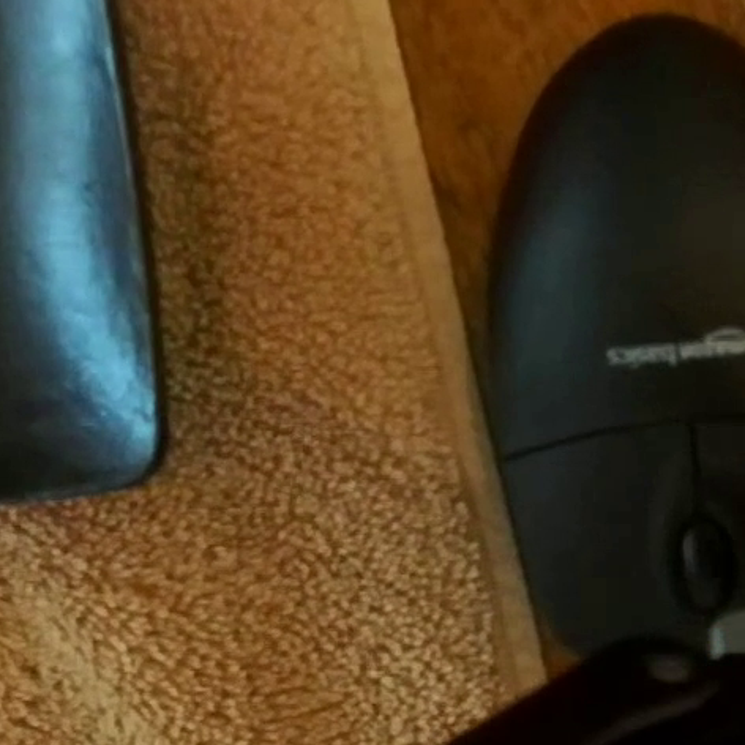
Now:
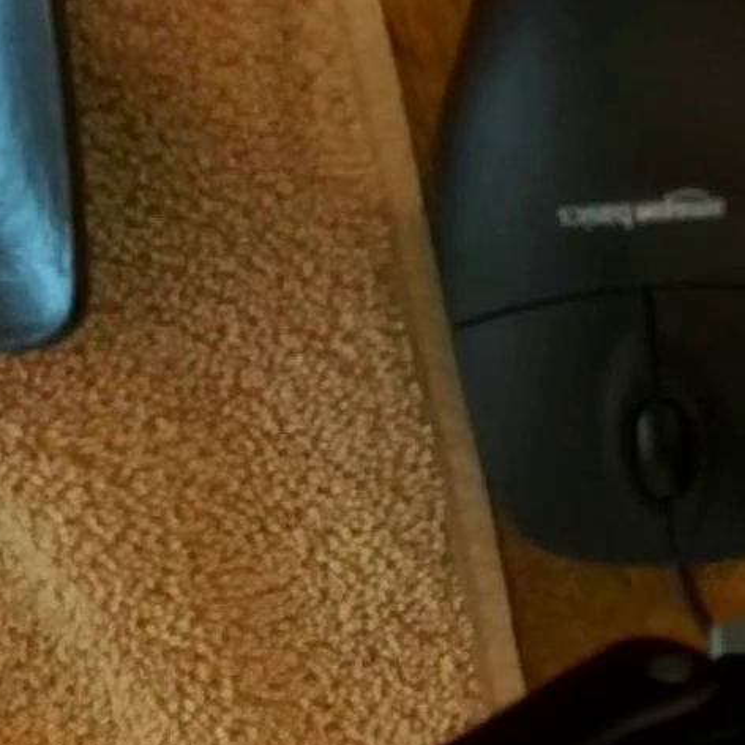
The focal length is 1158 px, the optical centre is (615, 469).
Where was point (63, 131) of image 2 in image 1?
[145, 288]
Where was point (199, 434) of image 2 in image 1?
[256, 560]
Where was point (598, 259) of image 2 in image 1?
[643, 385]
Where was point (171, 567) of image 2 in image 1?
[230, 690]
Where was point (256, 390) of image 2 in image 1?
[310, 516]
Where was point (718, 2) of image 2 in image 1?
[741, 150]
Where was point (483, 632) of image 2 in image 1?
hidden
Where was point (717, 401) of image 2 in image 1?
out of view
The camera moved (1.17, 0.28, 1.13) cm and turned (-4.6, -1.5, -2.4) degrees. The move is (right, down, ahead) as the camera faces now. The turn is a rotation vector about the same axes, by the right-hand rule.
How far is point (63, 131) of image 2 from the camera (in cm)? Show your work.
Match in image 1: (145, 288)
Lens distortion: small
With the camera's turn undone = (145, 288) rotated by (4.6, 1.5, 2.4) degrees = (182, 175)
Shift in x = 182 - 63 = 119 px
Pixels from centre = 182 - 615 = -433 px
Depth = (focal length * move right - pixels from centre * move ahead) / shift = (1158 * 1.17 - (-433) * 1.13) / 119 = (1354.86 - (-489.29)) / 119 = 1844.15 / 119 = 15.5 cm
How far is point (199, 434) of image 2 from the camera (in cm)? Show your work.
Match in image 1: (256, 560)
Lens distortion: small
With the camera's turn undone = (256, 560) rotated by (4.6, 1.5, 2.4) degrees = (288, 452)
Shift in x = 288 - 199 = 89 px
Pixels from centre = 288 - 615 = -327 px
Depth = (focal length * move right - pixels from centre * move ahead) / shift = (1158 * 1.17 - (-327) * 1.13) / 89 = (1354.86 - (-369.51)) / 89 = 1724.37 / 89 = 19.4 cm
